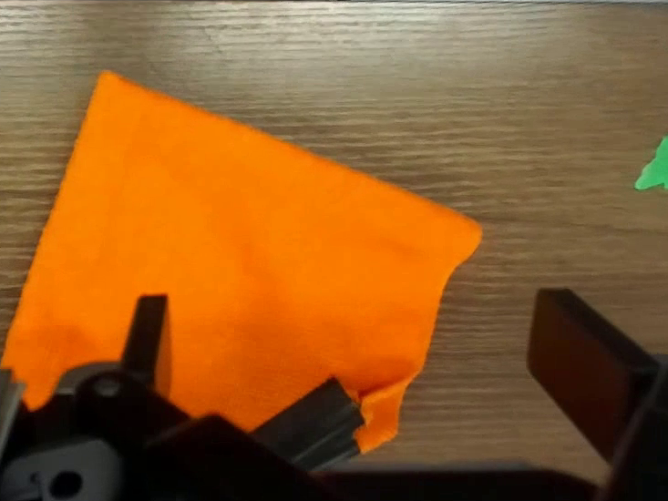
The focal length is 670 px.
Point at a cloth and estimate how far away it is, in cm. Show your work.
Location: (301, 257)
Endpoints: (43, 229), (416, 373)
Apparent size = √((416 − 43)² + (373 − 229)²) = 400 px
Physical size ≈ 16.7 cm
Distance from the camera = focal length × physical size / apparent size = 670 × 16.7 / 400 = 28.0 cm
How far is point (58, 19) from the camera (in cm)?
26.1
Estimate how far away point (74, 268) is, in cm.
26.8
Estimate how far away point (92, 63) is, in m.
0.264
